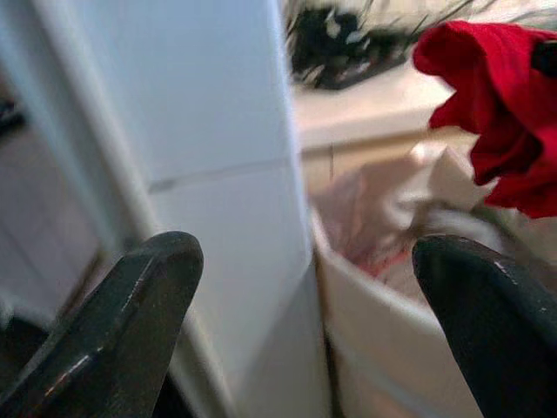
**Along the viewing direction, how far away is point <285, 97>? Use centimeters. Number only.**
24.0

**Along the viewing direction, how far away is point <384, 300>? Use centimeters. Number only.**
26.9

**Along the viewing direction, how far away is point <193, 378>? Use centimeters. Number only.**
36.0

